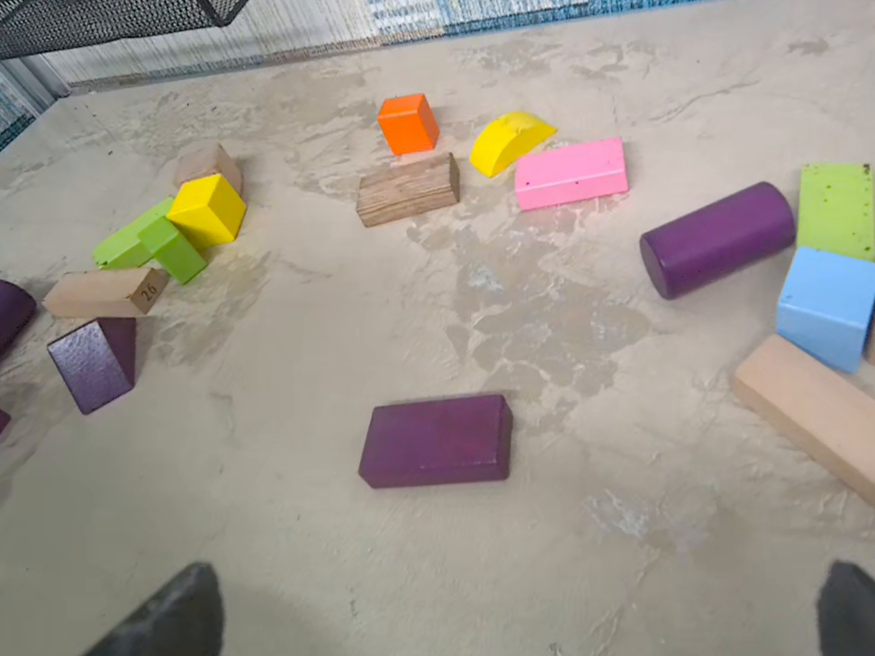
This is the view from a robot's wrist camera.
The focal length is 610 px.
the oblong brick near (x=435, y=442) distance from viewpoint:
24.4 cm.
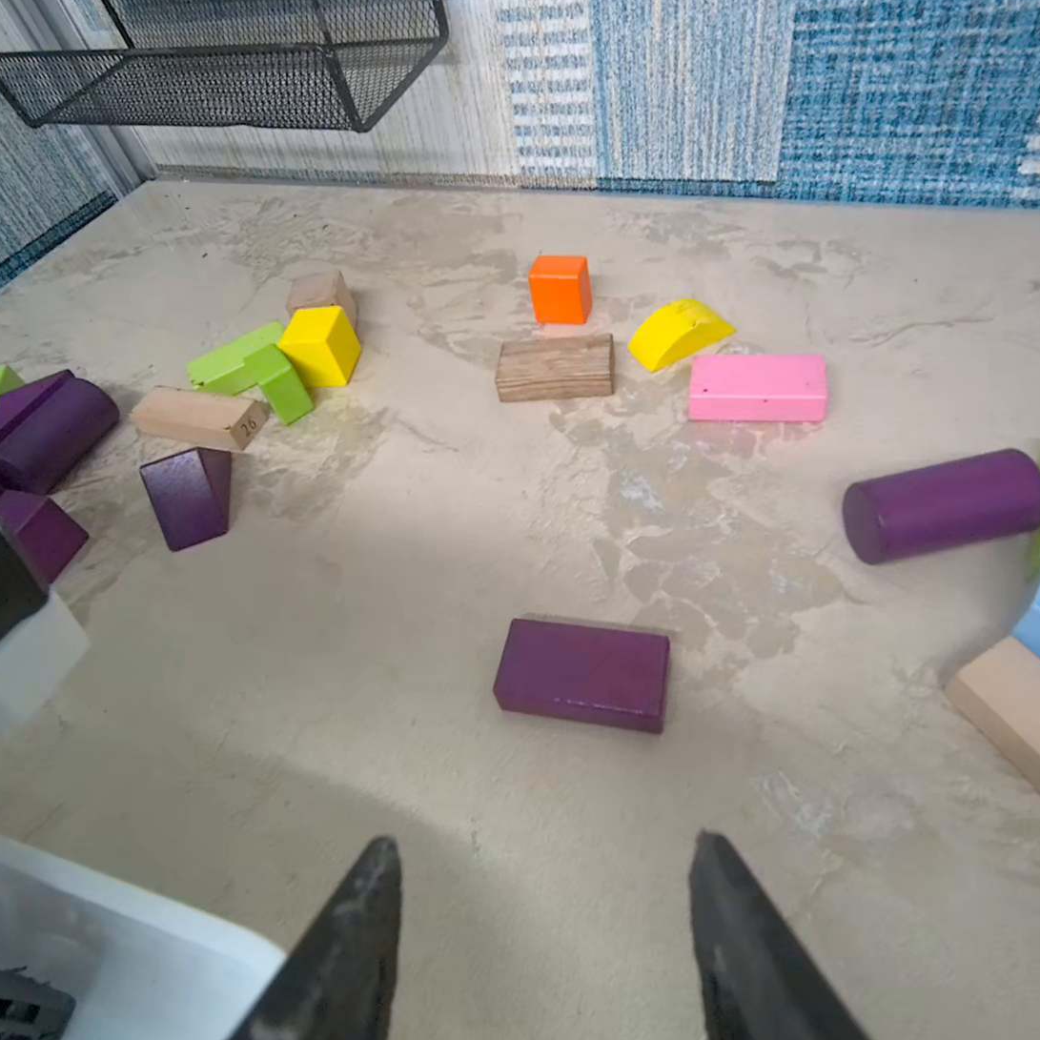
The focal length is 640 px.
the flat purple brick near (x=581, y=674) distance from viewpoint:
22.5 cm.
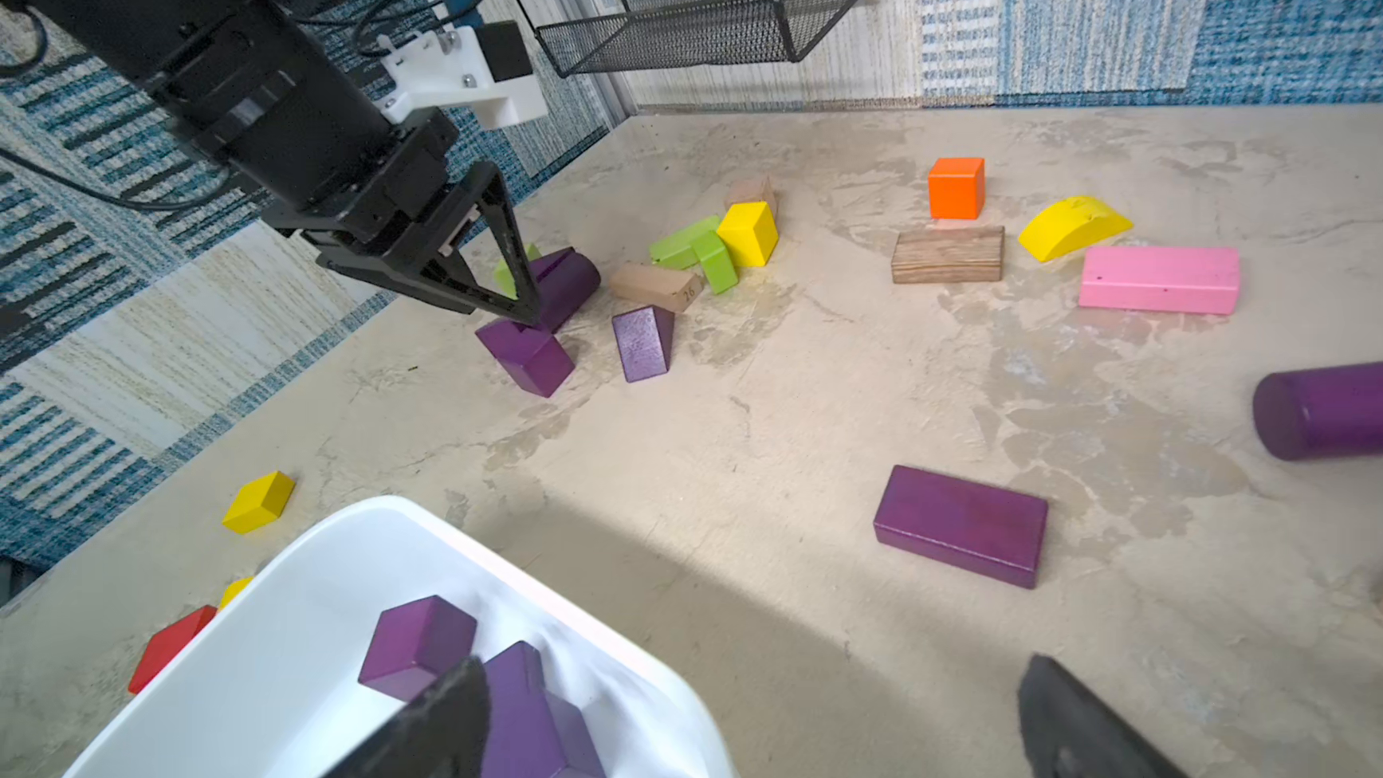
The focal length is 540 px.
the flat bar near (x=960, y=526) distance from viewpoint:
20.4 cm.
